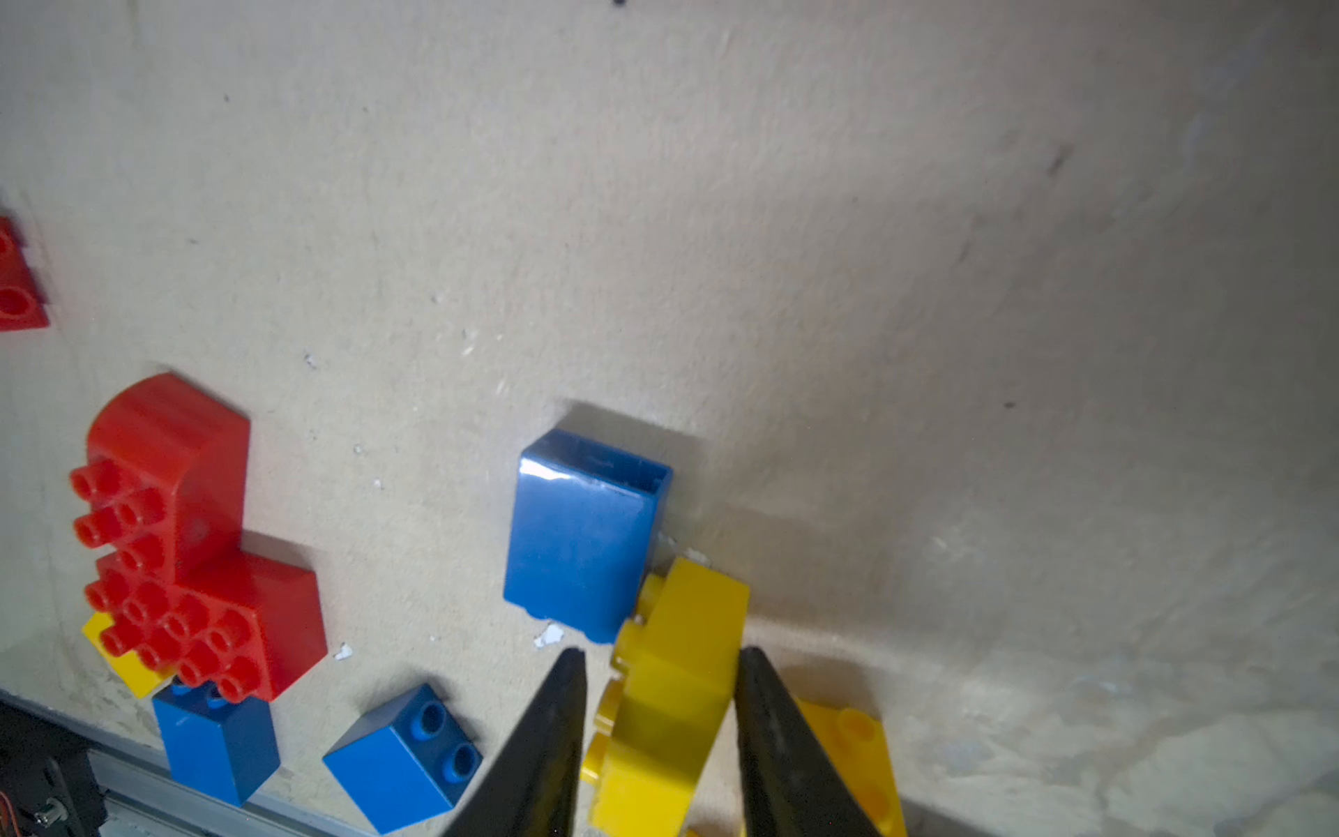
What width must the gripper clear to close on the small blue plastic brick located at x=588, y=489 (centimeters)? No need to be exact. About 3cm.
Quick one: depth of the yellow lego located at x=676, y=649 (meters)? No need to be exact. About 0.09m.
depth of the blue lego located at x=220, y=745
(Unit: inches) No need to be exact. About 7in.
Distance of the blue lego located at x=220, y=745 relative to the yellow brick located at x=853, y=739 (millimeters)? About 213mm.
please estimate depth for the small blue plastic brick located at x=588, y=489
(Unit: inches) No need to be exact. About 4in.
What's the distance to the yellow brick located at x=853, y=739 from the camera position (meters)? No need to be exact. About 0.11m.
